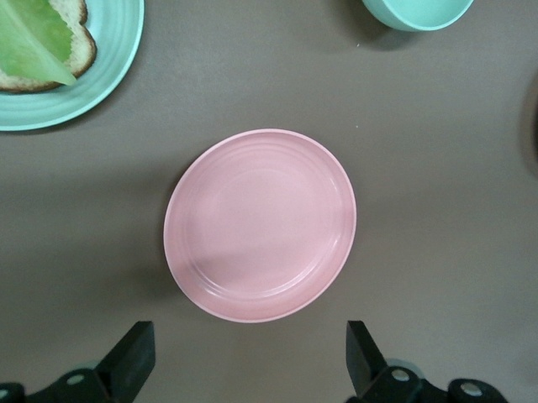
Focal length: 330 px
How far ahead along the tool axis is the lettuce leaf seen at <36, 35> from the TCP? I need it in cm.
6 centimeters
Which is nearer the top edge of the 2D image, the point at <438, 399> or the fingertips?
The fingertips
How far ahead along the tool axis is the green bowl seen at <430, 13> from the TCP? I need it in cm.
18 centimeters
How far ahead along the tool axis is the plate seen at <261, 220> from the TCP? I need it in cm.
18 centimeters
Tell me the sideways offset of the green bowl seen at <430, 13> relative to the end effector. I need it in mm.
168 millimeters right
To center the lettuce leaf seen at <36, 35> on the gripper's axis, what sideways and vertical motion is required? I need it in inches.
6 inches left and 7 inches up
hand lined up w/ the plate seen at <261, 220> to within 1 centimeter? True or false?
False
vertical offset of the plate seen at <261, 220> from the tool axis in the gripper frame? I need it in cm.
3 centimeters up
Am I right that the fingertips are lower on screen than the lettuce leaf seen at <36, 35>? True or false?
True
